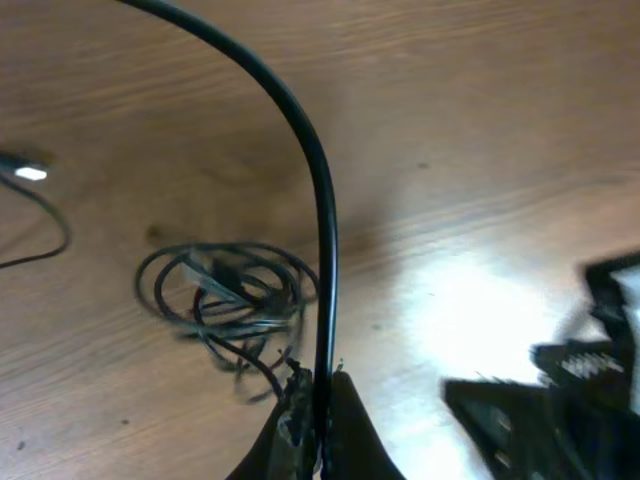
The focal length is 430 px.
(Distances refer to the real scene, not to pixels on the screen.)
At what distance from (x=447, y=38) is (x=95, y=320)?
35.9cm

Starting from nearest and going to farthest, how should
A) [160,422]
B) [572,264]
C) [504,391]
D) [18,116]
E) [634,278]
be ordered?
1. [634,278]
2. [504,391]
3. [18,116]
4. [160,422]
5. [572,264]

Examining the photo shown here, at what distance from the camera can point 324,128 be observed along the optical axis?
13.59 inches

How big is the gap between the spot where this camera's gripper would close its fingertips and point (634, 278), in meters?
0.18

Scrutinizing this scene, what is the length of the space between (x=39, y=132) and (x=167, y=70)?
0.09m

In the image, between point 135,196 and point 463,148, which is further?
point 463,148

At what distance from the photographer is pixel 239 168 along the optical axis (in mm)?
330

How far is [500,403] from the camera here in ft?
0.75

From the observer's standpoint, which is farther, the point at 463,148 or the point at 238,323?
the point at 463,148

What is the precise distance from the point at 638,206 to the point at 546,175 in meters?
0.14

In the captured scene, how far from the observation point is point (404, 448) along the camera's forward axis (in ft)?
1.38

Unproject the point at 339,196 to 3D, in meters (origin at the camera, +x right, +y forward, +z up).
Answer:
(0.016, 0.358, 0.036)

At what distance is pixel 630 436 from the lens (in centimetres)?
20.2

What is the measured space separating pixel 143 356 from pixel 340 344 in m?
0.16

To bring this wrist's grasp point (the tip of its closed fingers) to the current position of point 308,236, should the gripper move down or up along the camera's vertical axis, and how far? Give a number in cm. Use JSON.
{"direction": "up", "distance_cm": 3.7}

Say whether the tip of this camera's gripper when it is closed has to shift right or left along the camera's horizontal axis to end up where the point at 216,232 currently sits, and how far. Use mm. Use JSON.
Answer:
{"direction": "left", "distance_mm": 80}

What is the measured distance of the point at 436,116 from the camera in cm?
37.4

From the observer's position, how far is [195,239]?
1.076ft

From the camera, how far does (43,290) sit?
30.2 centimetres

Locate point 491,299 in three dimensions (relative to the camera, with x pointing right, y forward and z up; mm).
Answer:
(170, 424, -59)

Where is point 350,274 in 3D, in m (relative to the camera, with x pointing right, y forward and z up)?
(0.026, 0.372, -0.029)

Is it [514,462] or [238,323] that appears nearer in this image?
[514,462]

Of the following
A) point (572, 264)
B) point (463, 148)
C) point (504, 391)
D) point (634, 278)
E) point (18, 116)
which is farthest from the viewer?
point (572, 264)

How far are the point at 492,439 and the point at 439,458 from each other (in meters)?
0.23

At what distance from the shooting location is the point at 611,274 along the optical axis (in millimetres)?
212

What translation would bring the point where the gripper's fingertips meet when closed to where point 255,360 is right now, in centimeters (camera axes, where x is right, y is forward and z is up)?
(-5.4, 26.3, -6.6)

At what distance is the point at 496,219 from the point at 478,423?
219 millimetres
